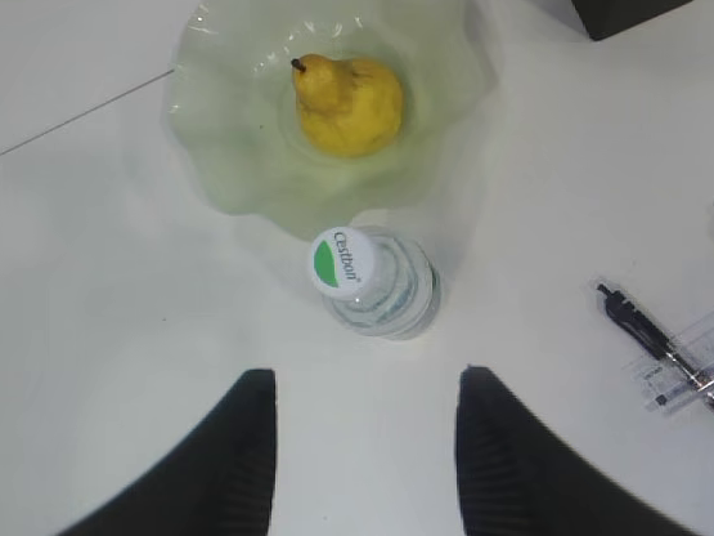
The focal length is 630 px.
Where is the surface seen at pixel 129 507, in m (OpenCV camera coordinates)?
(-0.026, 0.028, 0.075)

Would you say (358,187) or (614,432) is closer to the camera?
(614,432)

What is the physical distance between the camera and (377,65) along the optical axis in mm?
420

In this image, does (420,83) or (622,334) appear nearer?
(622,334)

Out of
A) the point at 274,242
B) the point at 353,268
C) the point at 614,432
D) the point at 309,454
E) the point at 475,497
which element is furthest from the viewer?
the point at 274,242

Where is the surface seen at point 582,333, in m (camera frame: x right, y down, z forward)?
(0.145, 0.042, 0.411)

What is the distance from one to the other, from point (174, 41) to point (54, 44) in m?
0.113

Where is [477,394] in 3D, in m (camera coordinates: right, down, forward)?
(0.020, 0.021, 0.106)

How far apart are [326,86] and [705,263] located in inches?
10.30

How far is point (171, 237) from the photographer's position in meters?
0.488

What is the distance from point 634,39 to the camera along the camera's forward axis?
1.418 ft

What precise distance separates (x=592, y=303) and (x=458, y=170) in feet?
0.413

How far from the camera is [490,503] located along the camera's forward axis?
9.7cm

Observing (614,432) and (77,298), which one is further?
(77,298)

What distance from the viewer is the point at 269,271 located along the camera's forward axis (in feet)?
1.528

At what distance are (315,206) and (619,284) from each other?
0.691 ft

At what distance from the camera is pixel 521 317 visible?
1.381ft

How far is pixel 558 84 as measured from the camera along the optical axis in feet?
1.442

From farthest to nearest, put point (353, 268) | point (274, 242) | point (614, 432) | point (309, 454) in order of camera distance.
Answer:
point (274, 242)
point (309, 454)
point (614, 432)
point (353, 268)

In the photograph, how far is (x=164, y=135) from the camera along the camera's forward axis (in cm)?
50.3

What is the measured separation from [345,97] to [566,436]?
255 millimetres

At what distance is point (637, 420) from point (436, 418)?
0.123 metres

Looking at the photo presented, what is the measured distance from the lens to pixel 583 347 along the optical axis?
41.0 cm
